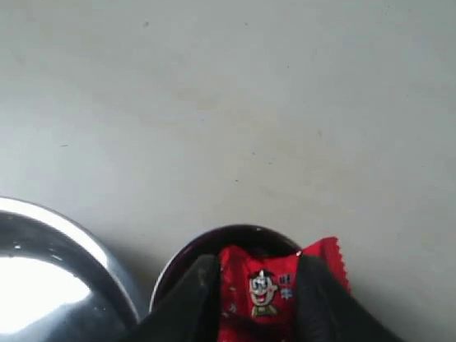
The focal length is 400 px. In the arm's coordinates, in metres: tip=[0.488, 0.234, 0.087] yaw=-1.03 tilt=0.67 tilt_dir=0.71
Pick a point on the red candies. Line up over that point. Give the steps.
Red candies: at (264, 291)
Going straight down, the gripper lands at: (263, 285)
Error right in the image ≈ 0.000 m
Error up in the image ≈ -0.001 m
Image right, in the arm's axes = (cos(yaw), sin(yaw)) = (cos(-1.03), sin(-1.03)) = (0.515, -0.857)
Image up, in the arm's axes = (-sin(yaw), cos(yaw)) = (0.857, 0.515)
Move = error right · image right + error up · image up = 0.000 · (0.515, -0.857) + (-0.001) · (0.857, 0.515) = (-0.001, -0.001) m
Target = tip + move = (0.488, 0.234) + (-0.001, -0.001) = (0.487, 0.233) m
Length of the move = √((-0.001)² + (-0.001)²) = 0.001 m
Lined up already (within 0.02 m)? 0.001 < 0.02, so yes
